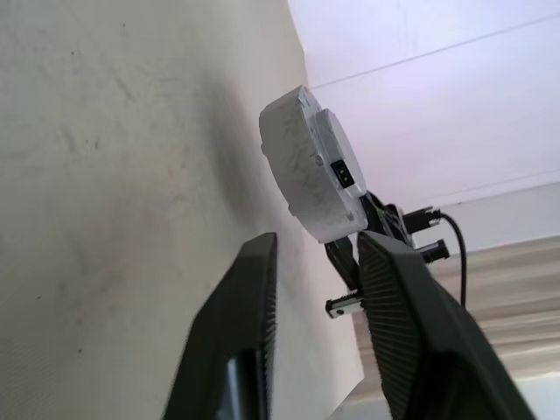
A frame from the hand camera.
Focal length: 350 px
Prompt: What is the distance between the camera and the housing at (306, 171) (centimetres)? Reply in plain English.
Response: From where the picture was taken, the housing at (306, 171) is about 16.9 centimetres away.

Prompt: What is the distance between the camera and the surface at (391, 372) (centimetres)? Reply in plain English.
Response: From where the picture was taken, the surface at (391, 372) is about 7.1 centimetres away.

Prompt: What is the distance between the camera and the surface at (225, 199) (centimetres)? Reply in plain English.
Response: From where the picture was taken, the surface at (225, 199) is about 20.0 centimetres away.

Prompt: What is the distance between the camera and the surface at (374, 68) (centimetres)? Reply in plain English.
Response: From where the picture was taken, the surface at (374, 68) is about 77.7 centimetres away.

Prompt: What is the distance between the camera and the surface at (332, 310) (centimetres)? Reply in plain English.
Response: From where the picture was taken, the surface at (332, 310) is about 27.2 centimetres away.

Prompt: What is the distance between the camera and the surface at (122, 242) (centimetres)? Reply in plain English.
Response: From where the picture was taken, the surface at (122, 242) is about 11.7 centimetres away.

